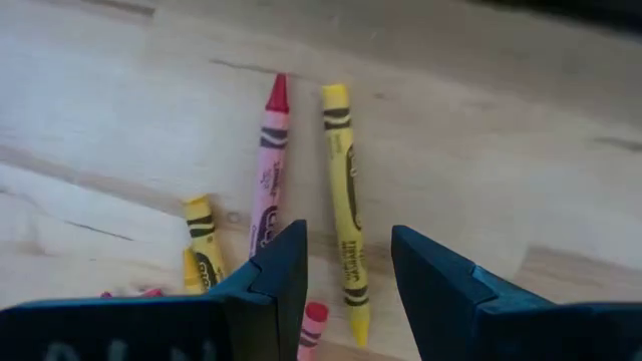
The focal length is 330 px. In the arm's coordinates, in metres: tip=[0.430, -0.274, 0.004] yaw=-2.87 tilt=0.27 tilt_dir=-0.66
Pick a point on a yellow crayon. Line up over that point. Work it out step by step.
Yellow crayon: pixel (344, 191)
Spot straight below the gripper: (359, 233)
Error right in the picture ≈ -0.005 m
Error up in the picture ≈ 0.015 m
Picture right, in the arm's axes = (cos(yaw), sin(yaw)) = (cos(-2.87), sin(-2.87)) = (-0.963, -0.268)
Picture up, in the arm's axes = (-sin(yaw), cos(yaw)) = (0.268, -0.963)
Move = error right × picture right + error up × picture up = -0.005 × (-0.963, -0.268) + 0.015 × (0.268, -0.963) = (0.009, -0.013) m
Target = tip + move = (0.430, -0.274) + (0.009, -0.013) = (0.439, -0.287) m
Length of the move = √(0.009² + (-0.013)²) = 0.016 m
Lined up to begin with (within 0.02 m)? 0.016 < 0.02, so yes
